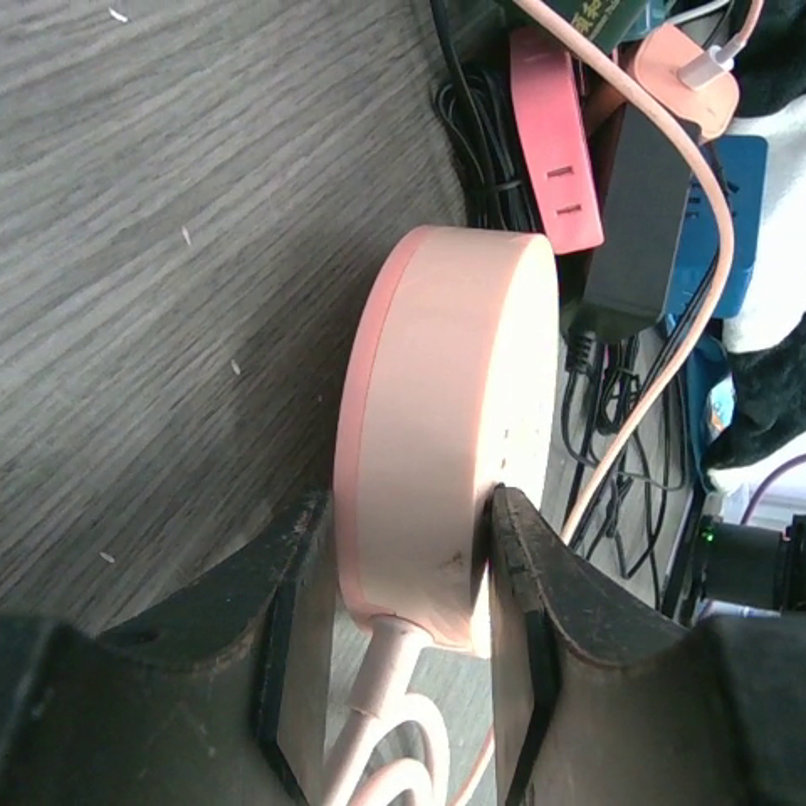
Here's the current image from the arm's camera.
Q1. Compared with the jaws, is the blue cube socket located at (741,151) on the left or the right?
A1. Right, no doubt.

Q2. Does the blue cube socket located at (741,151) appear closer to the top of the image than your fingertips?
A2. Yes.

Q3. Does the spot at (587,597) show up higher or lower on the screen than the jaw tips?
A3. The spot at (587,597) is lower in the shot.

